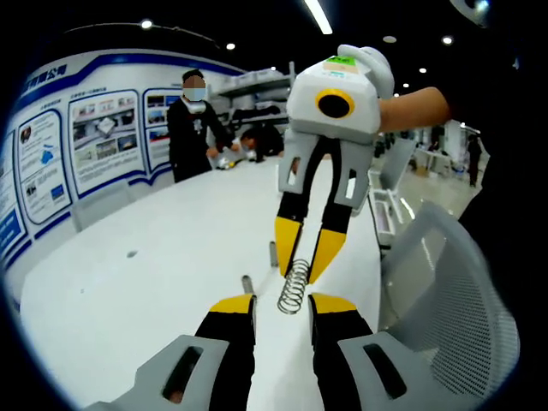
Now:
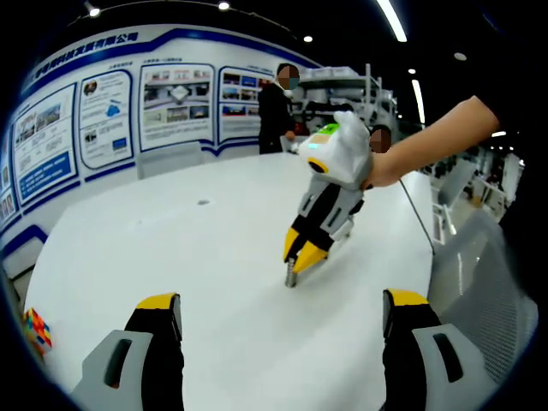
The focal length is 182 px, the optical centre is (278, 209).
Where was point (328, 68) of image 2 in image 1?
[252, 73]
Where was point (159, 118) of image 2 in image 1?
[90, 157]
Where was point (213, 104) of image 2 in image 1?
[140, 131]
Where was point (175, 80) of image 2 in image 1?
[101, 112]
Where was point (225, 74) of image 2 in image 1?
[149, 98]
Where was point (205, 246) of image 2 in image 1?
[136, 309]
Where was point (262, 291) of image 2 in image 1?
hidden
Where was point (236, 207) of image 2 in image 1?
[161, 254]
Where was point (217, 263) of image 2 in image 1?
[150, 327]
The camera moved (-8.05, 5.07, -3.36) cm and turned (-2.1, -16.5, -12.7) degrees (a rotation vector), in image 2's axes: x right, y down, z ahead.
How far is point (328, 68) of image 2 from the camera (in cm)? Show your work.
Same point in image 1: (252, 73)
Lens distortion: too large to triangulate
Depth ~ 205.4 cm
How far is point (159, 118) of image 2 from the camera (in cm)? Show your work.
Same point in image 1: (90, 157)
Lens distortion: too large to triangulate
Depth ~ 151.3 cm
